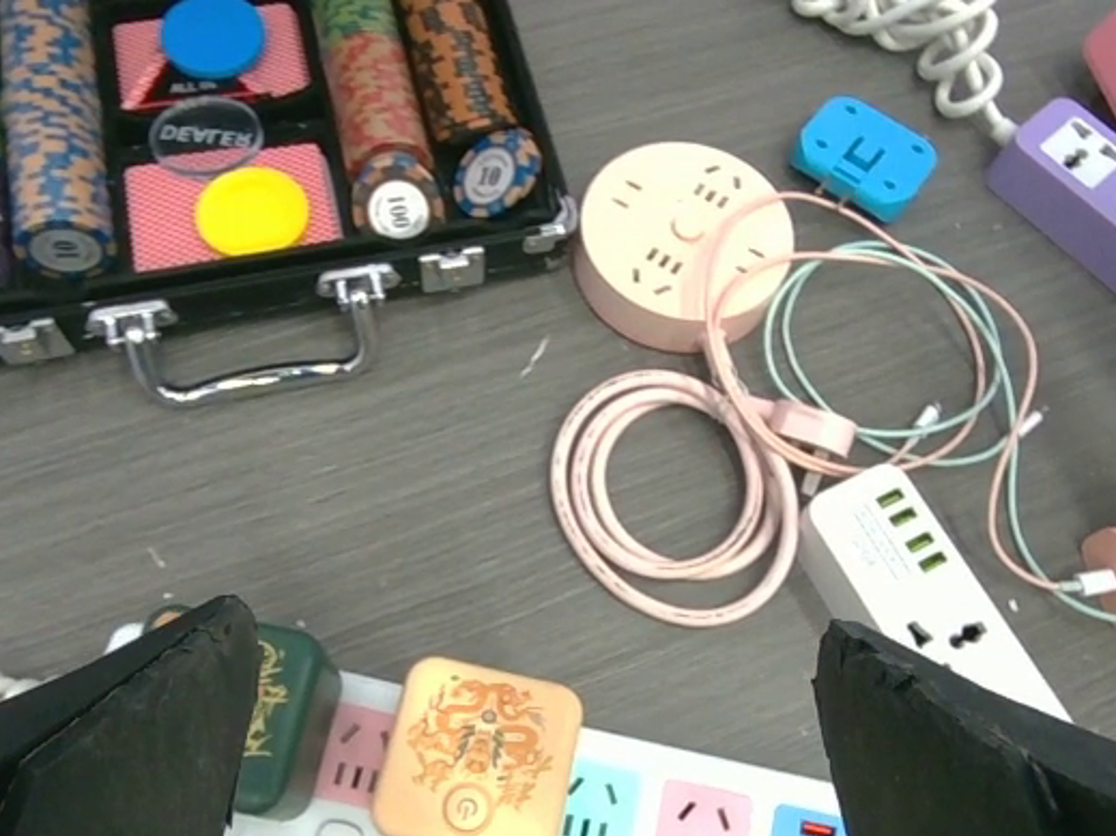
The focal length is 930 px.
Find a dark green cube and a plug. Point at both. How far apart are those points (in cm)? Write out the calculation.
Dark green cube: at (299, 678), depth: about 28.5 cm
Plug: at (863, 155), depth: about 46.4 cm
Offset in the image plane: about 32.8 cm
Depth offset = 46.4 - 28.5 = 17.9 cm
Total distance = sqrt(offset in the image plane^2 + depth offset^2) = sqrt(32.8^2 + 17.9^2) = 37.4 cm
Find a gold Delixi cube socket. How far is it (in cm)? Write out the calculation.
Location: (471, 796)
Opposite edges: (392, 744), (566, 784)
Size in pixels = sqrt((566 - 392)^2 + (784 - 744)^2) = 179 px
True size: about 5.4 cm
Depth = focal length * true size / size in pixels = 930 * 5.4 / 179 = 28.1 cm
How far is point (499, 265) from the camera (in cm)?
42.5
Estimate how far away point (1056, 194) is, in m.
0.464
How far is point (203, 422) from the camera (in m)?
0.407
